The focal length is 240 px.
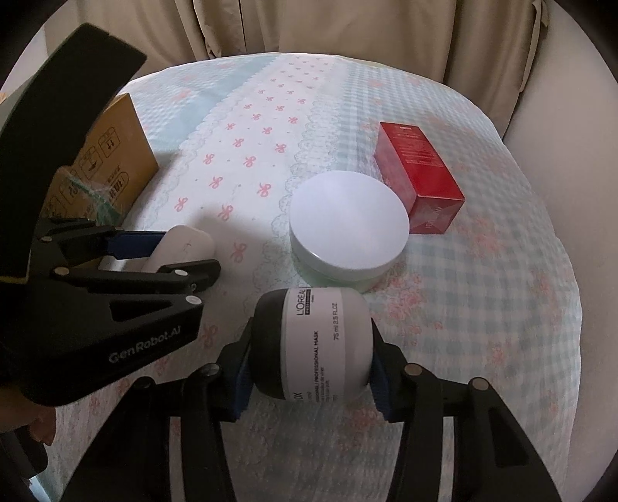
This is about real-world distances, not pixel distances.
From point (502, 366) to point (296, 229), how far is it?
157 mm

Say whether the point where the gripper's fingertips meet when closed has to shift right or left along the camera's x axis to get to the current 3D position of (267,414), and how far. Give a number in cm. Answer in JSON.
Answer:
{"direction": "left", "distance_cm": 2.3}

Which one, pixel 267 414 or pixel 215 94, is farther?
pixel 215 94

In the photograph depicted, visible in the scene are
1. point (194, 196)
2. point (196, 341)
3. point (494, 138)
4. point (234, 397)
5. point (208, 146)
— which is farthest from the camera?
point (494, 138)

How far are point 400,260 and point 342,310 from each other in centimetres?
7.3

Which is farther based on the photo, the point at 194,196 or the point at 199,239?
the point at 194,196

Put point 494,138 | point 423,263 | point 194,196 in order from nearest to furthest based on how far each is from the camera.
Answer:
point 423,263, point 194,196, point 494,138

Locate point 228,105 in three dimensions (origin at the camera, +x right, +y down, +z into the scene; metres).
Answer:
(-0.111, -0.212, 0.260)

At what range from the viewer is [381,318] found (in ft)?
0.421

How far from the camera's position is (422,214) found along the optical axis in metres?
0.143

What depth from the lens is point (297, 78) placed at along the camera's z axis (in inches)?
12.46

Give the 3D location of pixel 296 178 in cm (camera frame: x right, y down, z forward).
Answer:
(-1.2, -6.6, 18.2)

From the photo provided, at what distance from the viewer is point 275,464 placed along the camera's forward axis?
0.087 m

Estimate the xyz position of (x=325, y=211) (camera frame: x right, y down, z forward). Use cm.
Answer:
(0.8, -2.6, 12.4)

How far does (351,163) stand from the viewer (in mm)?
193

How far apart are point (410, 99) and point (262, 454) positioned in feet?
1.490

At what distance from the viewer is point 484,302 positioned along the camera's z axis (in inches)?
5.12

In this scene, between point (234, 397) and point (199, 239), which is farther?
point (199, 239)

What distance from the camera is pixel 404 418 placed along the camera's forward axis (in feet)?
0.202

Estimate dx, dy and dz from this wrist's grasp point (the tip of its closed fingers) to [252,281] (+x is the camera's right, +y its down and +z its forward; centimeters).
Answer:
(-3.6, -2.5, 1.1)

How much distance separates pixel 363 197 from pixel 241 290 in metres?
0.089

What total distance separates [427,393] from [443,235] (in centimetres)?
13.1

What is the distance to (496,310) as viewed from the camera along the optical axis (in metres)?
0.126

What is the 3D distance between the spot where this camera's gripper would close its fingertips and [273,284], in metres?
0.034

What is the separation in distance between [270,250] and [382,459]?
0.461 ft

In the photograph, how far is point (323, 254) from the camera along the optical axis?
113 mm

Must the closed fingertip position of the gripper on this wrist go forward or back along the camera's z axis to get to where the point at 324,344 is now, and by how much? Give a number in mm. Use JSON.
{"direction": "back", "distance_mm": 44}
